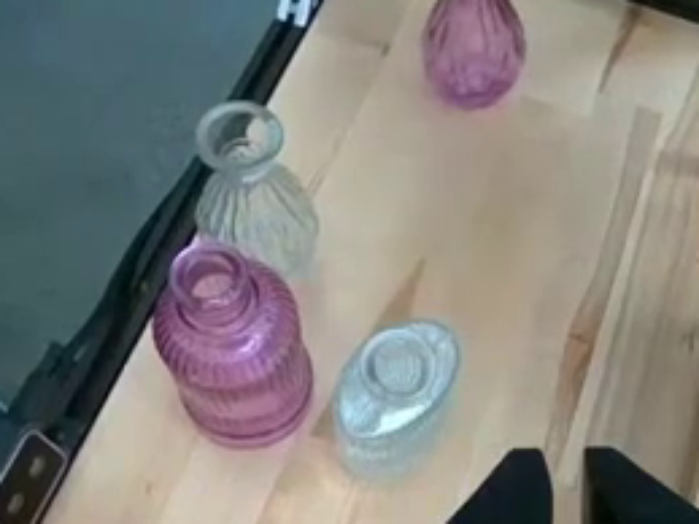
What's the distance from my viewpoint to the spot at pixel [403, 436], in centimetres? The depth is 39.3 centimetres.
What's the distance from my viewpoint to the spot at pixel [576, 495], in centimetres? The depth is 9.6 centimetres.
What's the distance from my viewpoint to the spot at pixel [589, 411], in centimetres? The depth is 44.8 centimetres.
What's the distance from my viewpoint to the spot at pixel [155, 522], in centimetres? The depth is 42.9 centimetres.
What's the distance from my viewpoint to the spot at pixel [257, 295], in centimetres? The depth is 37.2 centimetres.
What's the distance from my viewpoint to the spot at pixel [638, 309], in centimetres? The depth is 47.6 centimetres.
